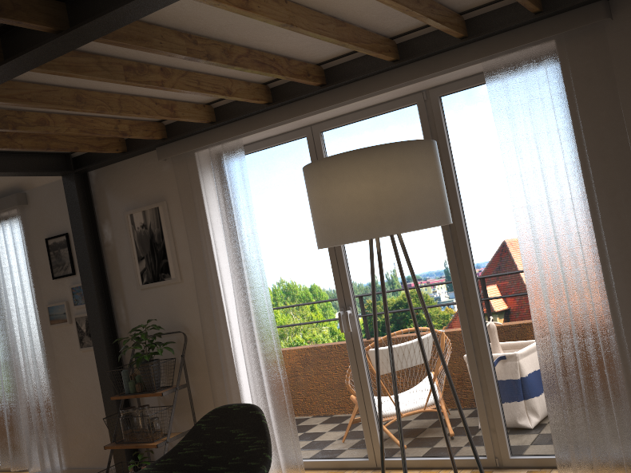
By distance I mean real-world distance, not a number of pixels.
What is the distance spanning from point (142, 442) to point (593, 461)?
2769 millimetres

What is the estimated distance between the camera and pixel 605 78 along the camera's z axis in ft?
11.1

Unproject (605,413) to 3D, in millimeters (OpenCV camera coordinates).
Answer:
(1443, 884, 3506)

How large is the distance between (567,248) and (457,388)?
117 centimetres

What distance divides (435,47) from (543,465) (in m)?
2.39

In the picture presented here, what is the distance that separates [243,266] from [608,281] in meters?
2.22

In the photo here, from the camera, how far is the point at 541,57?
355 cm

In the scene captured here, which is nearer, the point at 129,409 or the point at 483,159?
the point at 483,159

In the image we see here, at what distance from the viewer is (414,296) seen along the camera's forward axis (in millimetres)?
4298

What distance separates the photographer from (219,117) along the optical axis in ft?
14.9

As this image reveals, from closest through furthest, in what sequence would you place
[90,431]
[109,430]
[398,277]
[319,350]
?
[398,277] → [319,350] → [109,430] → [90,431]

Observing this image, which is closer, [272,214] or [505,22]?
[505,22]

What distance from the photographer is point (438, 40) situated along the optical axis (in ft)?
12.2

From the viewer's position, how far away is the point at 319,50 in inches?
150

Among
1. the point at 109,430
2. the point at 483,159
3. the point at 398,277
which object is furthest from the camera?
the point at 109,430

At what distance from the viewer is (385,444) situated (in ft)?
14.7

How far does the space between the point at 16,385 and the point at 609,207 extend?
486 centimetres

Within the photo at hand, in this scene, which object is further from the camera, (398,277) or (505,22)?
(398,277)

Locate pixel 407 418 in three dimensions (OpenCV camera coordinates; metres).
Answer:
(0.57, 1.13, 4.39)

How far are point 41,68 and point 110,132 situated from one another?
4.77 ft

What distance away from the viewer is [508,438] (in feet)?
13.3

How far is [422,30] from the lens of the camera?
148 inches

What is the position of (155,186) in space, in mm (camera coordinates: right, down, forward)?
(-1131, -356, 5022)
